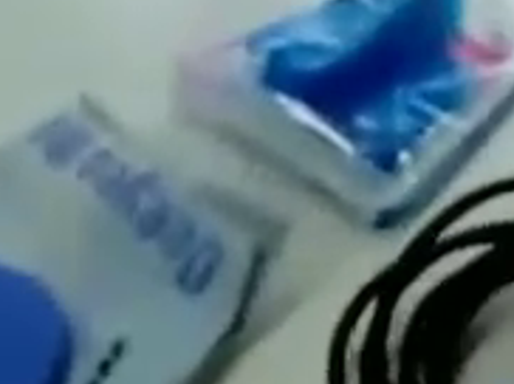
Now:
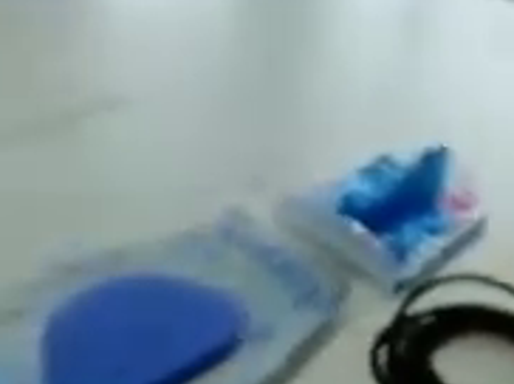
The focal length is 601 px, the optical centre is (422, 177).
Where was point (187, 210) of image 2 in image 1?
[37, 100]
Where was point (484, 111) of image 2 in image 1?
out of view
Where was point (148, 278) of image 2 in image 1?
out of view
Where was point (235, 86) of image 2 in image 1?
out of view
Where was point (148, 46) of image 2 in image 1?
out of view
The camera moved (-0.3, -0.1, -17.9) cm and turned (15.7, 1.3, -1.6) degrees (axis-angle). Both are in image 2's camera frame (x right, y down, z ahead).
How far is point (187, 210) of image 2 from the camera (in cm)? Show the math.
Match in image 1: (37, 100)
Lens distortion: too large to triangulate
Depth by eye ≈ 38.4 cm
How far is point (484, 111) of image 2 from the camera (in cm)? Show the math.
Match in image 1: out of view, so can't triangulate
Depth by eye ≈ 73.1 cm
